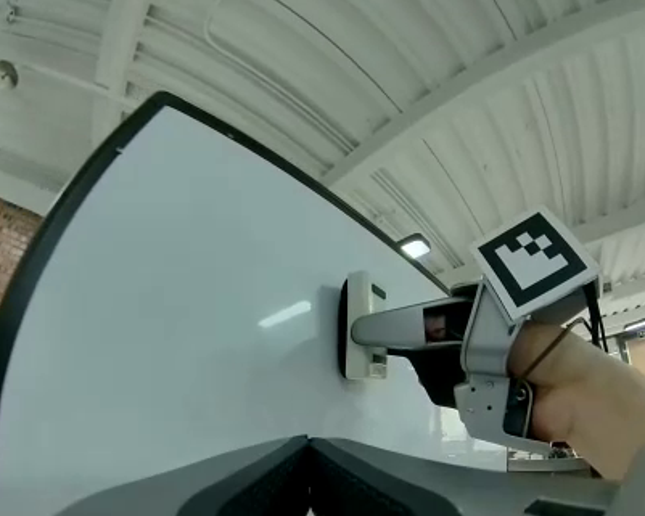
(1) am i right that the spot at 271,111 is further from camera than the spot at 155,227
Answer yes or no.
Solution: yes
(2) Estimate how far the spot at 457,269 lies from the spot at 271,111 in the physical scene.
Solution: 93 inches
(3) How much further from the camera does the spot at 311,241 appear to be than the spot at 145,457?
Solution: 9 inches
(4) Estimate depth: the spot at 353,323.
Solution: 9 inches
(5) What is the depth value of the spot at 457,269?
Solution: 101 inches
